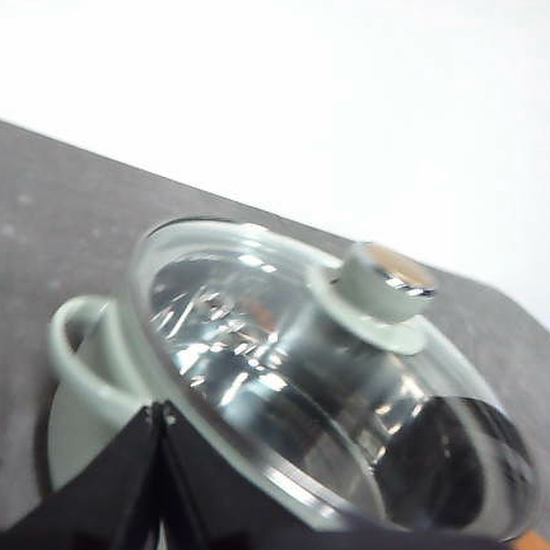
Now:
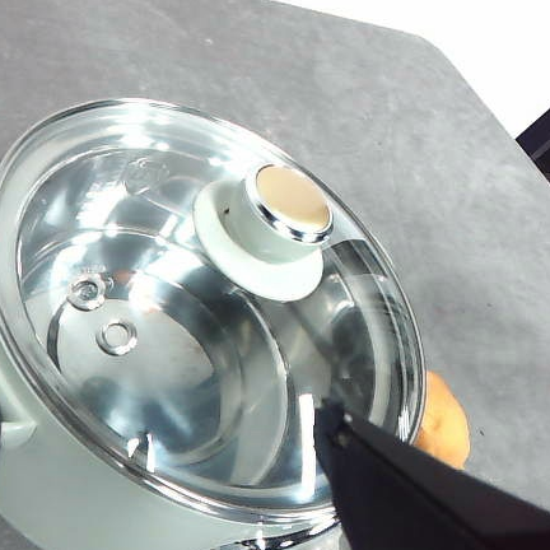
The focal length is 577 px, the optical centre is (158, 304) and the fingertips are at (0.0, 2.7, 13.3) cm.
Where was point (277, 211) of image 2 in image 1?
[387, 270]
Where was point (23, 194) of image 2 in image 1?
[158, 263]
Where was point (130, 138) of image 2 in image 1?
[241, 256]
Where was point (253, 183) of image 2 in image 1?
[363, 252]
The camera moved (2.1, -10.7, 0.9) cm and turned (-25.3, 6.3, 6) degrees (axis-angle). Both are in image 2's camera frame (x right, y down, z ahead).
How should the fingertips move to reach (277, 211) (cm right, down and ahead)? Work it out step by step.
Same point in image 1: (387, 270)
Lens distortion: small
Corrected for the turn = (387, 270) rotated by (25.3, -6.3, -6) degrees = (323, -29)
Parallax in y = -29 - 211 = -240 px
Pixels from centre = -29 - 304 = -333 px
Depth = (focal length * move down - pixels from centre * move ahead) / parallax = (577 * (-10.7) - (-333) * 0.9) / (-240) = (-6173.9 - (-299.7)) / (-240) = -5874.2 / (-240) = 24.5 cm
Right of the camera = (x - centre x) * depth / focal length = (277 - 158) * 24.5 / 577 = 5.1 cm
Down from the camera = (y - centre y) * depth / focal length = (211 - 304) * 24.5 / 577 = -3.9 cm
Offset = (right, down, depth) - fingertips = (5.1, -3.9, 24.5) - (0.0, 2.7, 13.3) = (5.1, -6.6, 11.2) cm
Between the fingers? no
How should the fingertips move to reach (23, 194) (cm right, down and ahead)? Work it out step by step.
Same point in image 1: (158, 263)
Lens distortion: small
Corrected for the turn = (158, 263) rotated by (25.3, -6.3, -6) degrees = (69, -18)
Parallax in y = -18 - 194 = -212 px
Pixels from centre = -18 - 304 = -322 px
Depth = (focal length * move down - pixels from centre * move ahead) / parallax = (577 * (-10.7) - (-322) * 0.9) / (-212) = (-6173.9 - (-289.8)) / (-212) = -5884.1 / (-212) = 27.8 cm
Right of the camera = (x - centre x) * depth / focal length = (23 - 158) * 27.8 / 577 = -6.5 cm
Down from the camera = (y - centre y) * depth / focal length = (194 - 304) * 27.8 / 577 = -5.3 cm
Offset = (right, down, depth) - fingertips = (-6.5, -5.3, 27.8) - (0.0, 2.7, 13.3) = (-6.5, -8.0, 14.5) cm
Between the fingers? no
